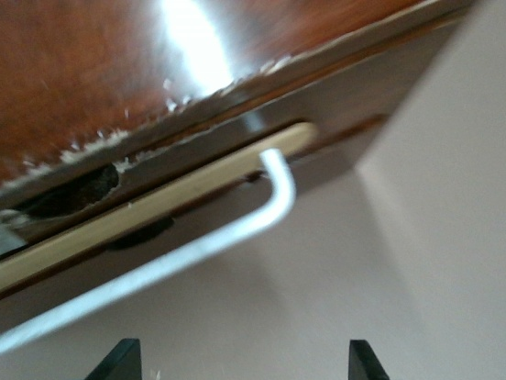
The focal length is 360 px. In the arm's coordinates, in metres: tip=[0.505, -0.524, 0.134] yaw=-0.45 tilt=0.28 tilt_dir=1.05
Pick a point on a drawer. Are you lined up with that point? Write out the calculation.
Drawer: at (154, 197)
Spot straight below the gripper: (252, 329)
Error right in the picture ≈ -0.037 m
Error up in the picture ≈ 0.071 m
Picture right, in the arm's axes = (cos(yaw), sin(yaw)) = (cos(-0.45), sin(-0.45)) = (0.900, -0.435)
Picture up, in the arm's axes = (-sin(yaw), cos(yaw)) = (0.435, 0.900)
Move = error right × picture right + error up × picture up = -0.037 × (0.900, -0.435) + 0.071 × (0.435, 0.900) = (-0.002, 0.080) m
Target = tip + move = (0.505, -0.524) + (-0.002, 0.080) = (0.503, -0.444) m
Distance to move = √((-0.002)² + 0.080²) = 0.080 m
Lined up (within 0.02 m)? 0.080 ≥ 0.02, so no
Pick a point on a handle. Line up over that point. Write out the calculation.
Handle: at (199, 252)
Spot straight below the gripper: (252, 329)
Error right in the picture ≈ -0.018 m
Error up in the picture ≈ 0.047 m
Picture right, in the arm's axes = (cos(yaw), sin(yaw)) = (cos(-0.45), sin(-0.45)) = (0.900, -0.435)
Picture up, in the arm's axes = (-sin(yaw), cos(yaw)) = (0.435, 0.900)
Move = error right × picture right + error up × picture up = -0.018 × (0.900, -0.435) + 0.047 × (0.435, 0.900) = (0.004, 0.050) m
Target = tip + move = (0.505, -0.524) + (0.004, 0.050) = (0.509, -0.474) m
Distance to move = √(0.004² + 0.050²) = 0.050 m
Lined up already (within 0.02 m)? 0.050 ≥ 0.02, so no
